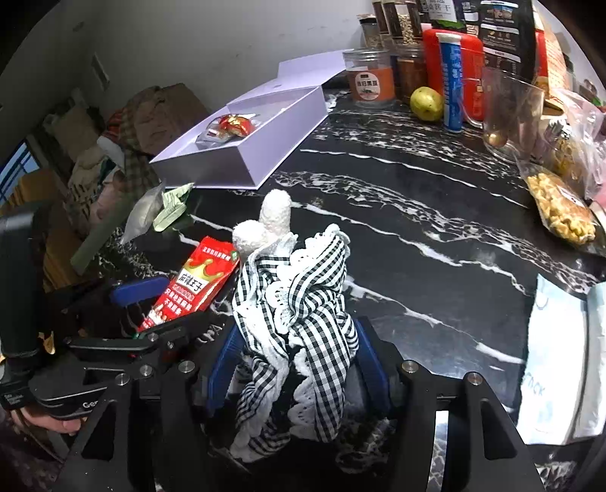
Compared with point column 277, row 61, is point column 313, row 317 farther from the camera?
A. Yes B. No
B.
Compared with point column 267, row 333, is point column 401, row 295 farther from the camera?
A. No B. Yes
B.
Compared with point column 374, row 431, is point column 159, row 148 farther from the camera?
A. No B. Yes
B.
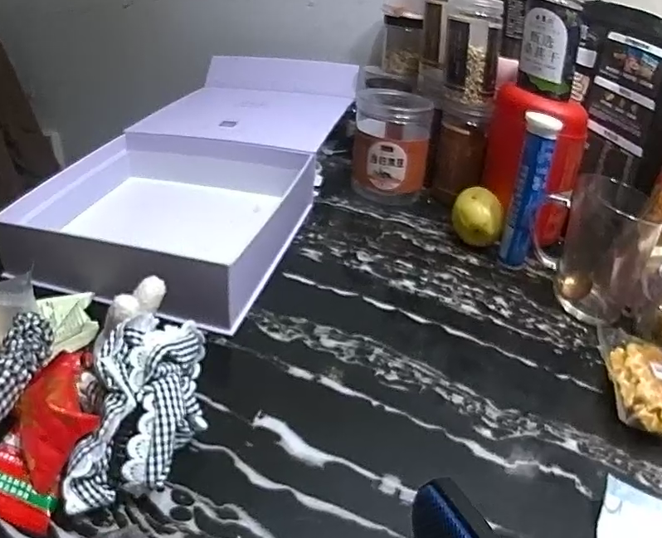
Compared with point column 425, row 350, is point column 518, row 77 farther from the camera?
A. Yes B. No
A.
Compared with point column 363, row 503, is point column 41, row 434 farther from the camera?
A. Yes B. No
B.
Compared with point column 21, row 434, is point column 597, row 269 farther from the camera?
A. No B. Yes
B.
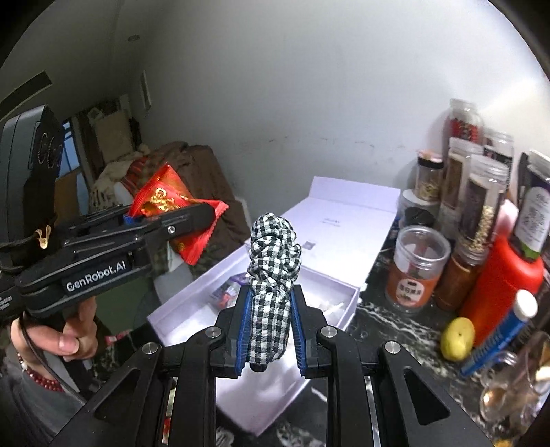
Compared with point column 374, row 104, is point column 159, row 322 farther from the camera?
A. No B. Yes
A.
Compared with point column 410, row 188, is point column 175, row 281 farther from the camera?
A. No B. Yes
B.
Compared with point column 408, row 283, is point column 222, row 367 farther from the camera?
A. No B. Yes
A.
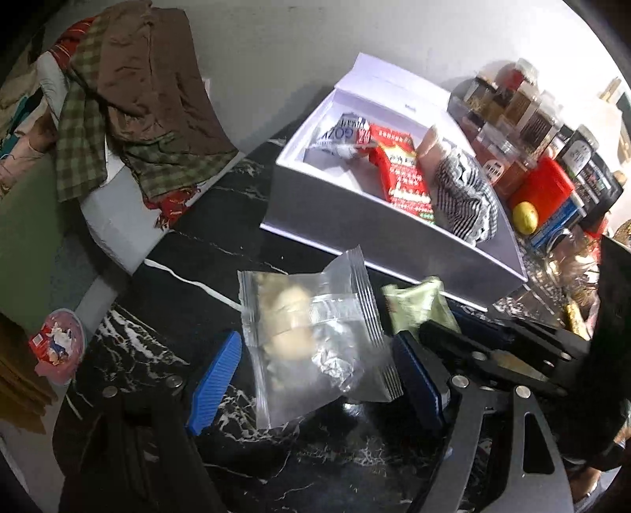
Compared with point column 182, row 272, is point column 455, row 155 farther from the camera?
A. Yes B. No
A.
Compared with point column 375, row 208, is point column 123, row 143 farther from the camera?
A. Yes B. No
A.
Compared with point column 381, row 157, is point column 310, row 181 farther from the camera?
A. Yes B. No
B.
